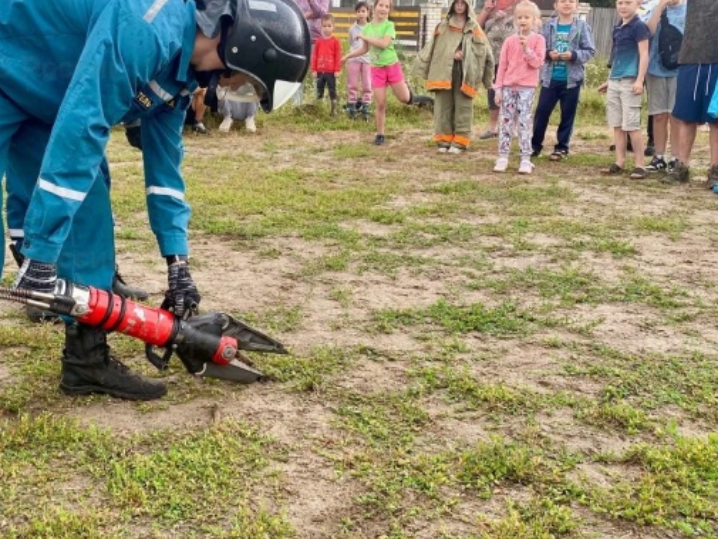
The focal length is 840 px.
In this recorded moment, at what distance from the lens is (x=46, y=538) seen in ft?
7.30

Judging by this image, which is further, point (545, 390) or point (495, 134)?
point (495, 134)

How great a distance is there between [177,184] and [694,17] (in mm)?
6208

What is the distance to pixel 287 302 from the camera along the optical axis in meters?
4.37

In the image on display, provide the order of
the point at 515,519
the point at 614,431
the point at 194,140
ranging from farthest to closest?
the point at 194,140, the point at 614,431, the point at 515,519

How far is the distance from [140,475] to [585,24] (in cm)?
780

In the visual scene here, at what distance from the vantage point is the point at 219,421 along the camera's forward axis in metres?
2.98

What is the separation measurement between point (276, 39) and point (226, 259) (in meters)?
2.64

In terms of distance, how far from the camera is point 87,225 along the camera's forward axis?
10.2 feet

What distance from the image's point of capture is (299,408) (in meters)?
3.14

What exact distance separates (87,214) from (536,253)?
10.6 feet

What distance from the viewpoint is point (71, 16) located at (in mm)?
2599

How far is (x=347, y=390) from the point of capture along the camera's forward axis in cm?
332

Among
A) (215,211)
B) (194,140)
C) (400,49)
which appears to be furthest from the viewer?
(400,49)

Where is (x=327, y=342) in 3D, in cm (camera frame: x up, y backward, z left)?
(-33, -384, 15)

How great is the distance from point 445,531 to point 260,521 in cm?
52

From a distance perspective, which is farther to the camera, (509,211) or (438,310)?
(509,211)

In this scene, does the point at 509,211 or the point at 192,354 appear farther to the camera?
the point at 509,211

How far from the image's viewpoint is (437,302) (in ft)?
14.5

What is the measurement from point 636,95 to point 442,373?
5.66 metres

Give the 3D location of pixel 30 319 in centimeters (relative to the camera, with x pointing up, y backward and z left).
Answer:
(-24, -400, 161)

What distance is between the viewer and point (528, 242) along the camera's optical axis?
576cm

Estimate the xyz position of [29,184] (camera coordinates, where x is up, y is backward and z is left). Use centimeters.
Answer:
(34, -327, 133)
